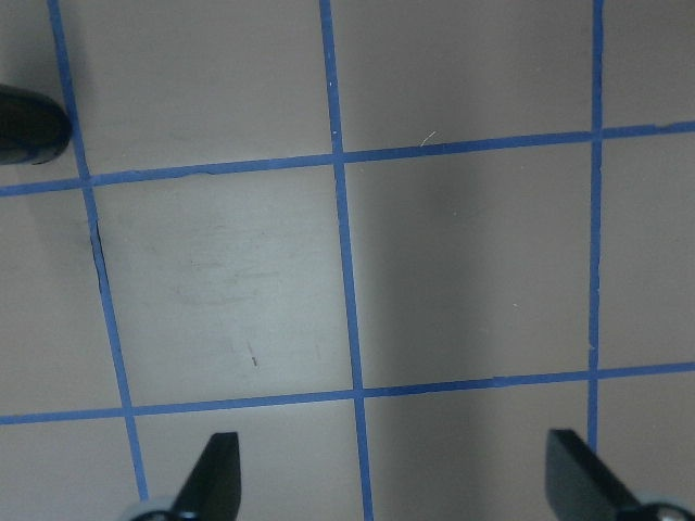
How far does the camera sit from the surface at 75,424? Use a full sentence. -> From where the picture was taken, the surface at 75,424 is about 525 millimetres away.
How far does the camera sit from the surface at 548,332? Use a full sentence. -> From where the picture was taken, the surface at 548,332 is about 503 millimetres away.
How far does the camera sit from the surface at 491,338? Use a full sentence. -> From where the picture was taken, the surface at 491,338 is about 505 millimetres away.
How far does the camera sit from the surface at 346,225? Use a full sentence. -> From where the picture was taken, the surface at 346,225 is about 483 millimetres away.
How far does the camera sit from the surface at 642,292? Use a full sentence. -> From where the picture was taken, the surface at 642,292 is about 495 millimetres away.
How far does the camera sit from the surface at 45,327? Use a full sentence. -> From where the picture was taken, the surface at 45,327 is about 504 millimetres away.
